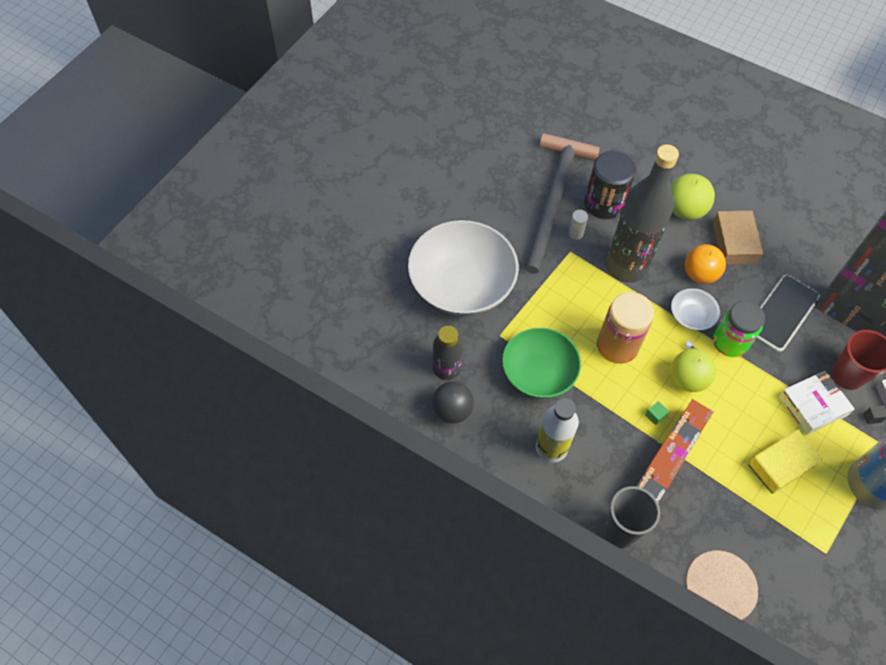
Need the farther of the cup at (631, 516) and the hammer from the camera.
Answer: the hammer
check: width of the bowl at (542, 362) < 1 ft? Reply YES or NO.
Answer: YES
